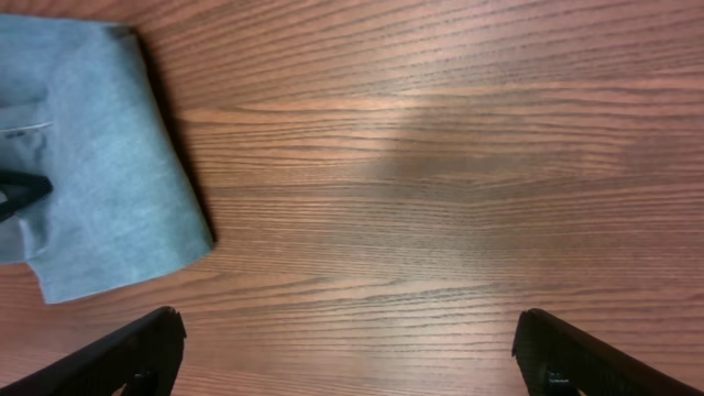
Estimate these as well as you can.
Q: Do you think the spot at (279, 345) or the spot at (136, 55) is closer to the camera?
A: spot at (136, 55)
Q: Can you tell me whether the spot at (22, 36) or the spot at (683, 191) is closer to the camera?
A: spot at (683, 191)
Q: Could you tell me how far apart the spot at (455, 196) and the spot at (136, 55) really are in cm?
A: 29.9
Q: Tell me how far into the scene the spot at (299, 51) sits, measured from the camera. Measure in cm.
A: 29.3
Q: The spot at (455, 196): more than 20 centimeters from the lens or not? Yes or no?
A: Yes.
Q: Is the separation between the spot at (399, 304) and the camera under 53 centimeters? Yes or no?
A: Yes.
Q: For the log: distance between the spot at (22, 36) and the spot at (399, 304) in cm?
A: 41.7
